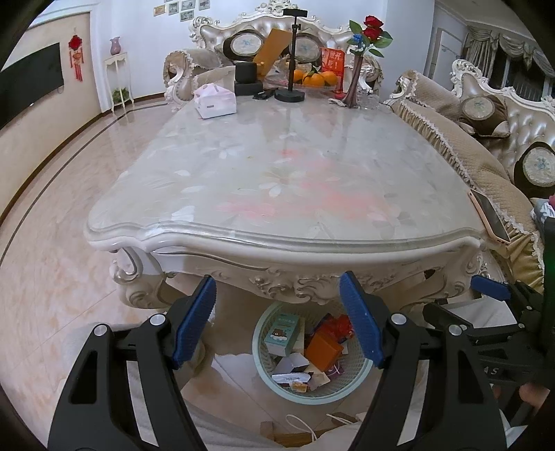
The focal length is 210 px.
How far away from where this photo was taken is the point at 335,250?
223 mm

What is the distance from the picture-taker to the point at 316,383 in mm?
344

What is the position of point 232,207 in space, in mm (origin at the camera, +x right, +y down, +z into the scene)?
(-53, -21, 251)

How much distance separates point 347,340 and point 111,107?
13.317ft

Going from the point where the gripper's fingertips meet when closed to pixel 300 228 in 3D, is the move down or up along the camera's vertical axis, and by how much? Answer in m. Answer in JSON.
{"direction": "up", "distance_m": 0.031}

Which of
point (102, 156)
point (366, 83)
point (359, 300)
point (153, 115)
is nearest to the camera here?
point (359, 300)

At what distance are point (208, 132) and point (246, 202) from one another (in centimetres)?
24.6

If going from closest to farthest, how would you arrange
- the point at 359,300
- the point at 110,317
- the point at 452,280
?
the point at 359,300, the point at 452,280, the point at 110,317

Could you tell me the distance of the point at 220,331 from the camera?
23.15 inches

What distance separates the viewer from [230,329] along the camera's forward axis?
59.7 cm

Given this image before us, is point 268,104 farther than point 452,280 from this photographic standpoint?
Yes

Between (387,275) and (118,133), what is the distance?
2767mm

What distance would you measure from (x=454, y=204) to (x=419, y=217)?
0.440 feet

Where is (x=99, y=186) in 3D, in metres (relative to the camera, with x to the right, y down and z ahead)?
(-1.319, -0.289, 1.146)

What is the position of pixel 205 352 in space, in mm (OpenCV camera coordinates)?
(-217, 383, 535)

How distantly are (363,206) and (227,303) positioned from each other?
1.820ft

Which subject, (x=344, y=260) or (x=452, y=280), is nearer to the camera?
(x=344, y=260)

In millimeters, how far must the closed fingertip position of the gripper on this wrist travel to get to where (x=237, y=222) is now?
120

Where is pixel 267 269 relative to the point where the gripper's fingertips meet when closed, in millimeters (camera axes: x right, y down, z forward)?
(-13, 30, 174)

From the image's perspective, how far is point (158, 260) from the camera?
0.322 m

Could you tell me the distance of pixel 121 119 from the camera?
2153mm

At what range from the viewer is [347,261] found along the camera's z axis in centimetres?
22.3

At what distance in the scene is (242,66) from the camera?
58.0 cm

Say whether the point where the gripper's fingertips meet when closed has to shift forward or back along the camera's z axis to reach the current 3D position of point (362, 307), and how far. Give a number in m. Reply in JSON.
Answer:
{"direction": "back", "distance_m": 0.044}

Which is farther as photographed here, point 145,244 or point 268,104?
point 268,104

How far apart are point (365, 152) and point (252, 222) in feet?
0.950

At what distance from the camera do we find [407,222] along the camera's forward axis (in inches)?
9.99
